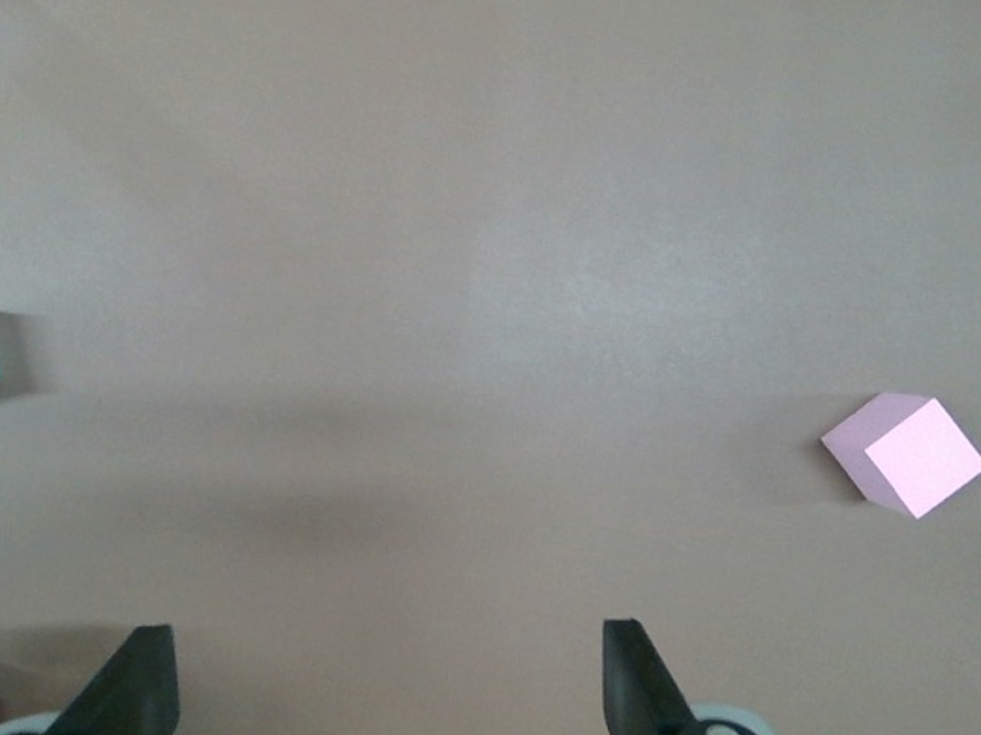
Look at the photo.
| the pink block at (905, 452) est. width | 8 cm |
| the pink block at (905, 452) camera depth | 48 cm |
